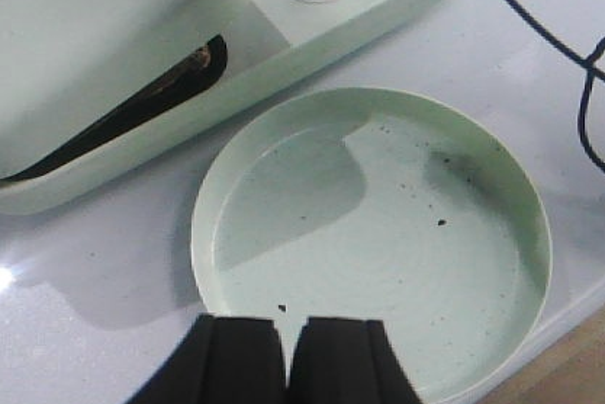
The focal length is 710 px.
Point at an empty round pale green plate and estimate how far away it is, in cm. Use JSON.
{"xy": [248, 175], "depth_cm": 39.8}
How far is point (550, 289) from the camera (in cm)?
37.3
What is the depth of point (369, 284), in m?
0.370
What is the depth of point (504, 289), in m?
0.368
